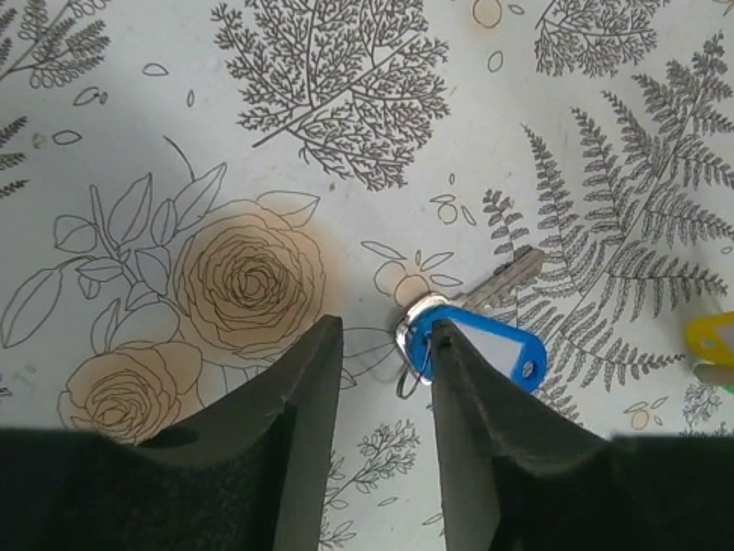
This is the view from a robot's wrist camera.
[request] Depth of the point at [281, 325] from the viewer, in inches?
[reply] 6.1in
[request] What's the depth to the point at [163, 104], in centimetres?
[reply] 13.8cm
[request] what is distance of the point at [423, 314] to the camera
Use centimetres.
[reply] 16.6cm
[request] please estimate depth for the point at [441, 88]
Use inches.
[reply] 6.3in
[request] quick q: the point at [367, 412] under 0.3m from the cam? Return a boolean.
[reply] true
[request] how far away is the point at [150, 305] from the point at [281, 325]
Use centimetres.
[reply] 3.2cm
